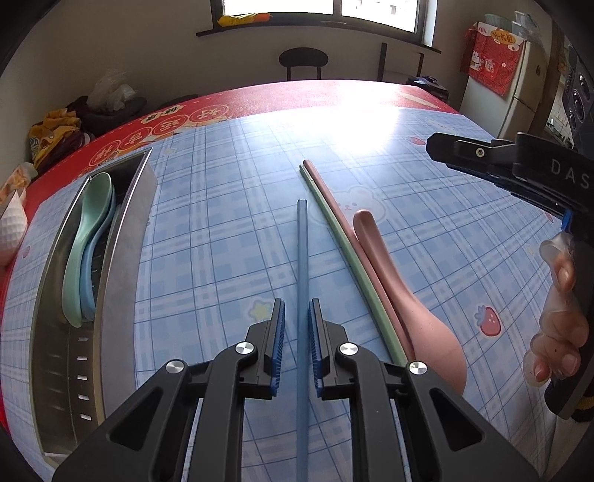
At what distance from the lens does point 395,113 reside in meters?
0.32

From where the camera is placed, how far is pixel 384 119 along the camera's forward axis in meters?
0.30

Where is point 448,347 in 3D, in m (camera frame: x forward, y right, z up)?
(0.096, 0.084, -0.056)

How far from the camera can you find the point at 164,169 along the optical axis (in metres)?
0.22

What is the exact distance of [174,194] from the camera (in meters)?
0.20

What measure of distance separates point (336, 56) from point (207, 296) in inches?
54.07

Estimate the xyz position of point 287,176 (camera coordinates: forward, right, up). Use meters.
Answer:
(0.204, -0.007, 0.065)

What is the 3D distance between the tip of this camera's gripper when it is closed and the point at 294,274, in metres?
0.02

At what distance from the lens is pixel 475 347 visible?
0.351ft

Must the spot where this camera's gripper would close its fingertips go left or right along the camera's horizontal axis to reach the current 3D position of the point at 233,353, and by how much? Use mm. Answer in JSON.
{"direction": "left", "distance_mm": 22}

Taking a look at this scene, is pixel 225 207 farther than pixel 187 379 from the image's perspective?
Yes

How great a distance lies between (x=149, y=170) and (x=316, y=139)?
0.19m

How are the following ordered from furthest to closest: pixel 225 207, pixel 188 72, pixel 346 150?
1. pixel 188 72
2. pixel 346 150
3. pixel 225 207

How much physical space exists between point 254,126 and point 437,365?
31.5 cm

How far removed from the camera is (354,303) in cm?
13.2

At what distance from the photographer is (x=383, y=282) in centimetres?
13.4

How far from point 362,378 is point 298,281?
0.08 metres

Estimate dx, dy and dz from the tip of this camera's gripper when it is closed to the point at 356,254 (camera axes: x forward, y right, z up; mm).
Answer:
(17, 40, 30)

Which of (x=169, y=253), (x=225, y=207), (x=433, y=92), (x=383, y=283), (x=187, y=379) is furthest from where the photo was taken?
(x=433, y=92)

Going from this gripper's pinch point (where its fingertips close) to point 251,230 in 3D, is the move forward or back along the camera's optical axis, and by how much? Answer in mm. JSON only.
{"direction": "forward", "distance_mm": 36}

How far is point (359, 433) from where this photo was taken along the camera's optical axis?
43 millimetres

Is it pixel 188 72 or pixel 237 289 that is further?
pixel 188 72

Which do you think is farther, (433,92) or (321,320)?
(433,92)

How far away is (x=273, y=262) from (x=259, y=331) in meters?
0.06

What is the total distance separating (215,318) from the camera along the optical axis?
0.13m

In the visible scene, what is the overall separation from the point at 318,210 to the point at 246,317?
0.10 m

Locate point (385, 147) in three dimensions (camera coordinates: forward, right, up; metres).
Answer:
(0.243, 0.109, 0.120)
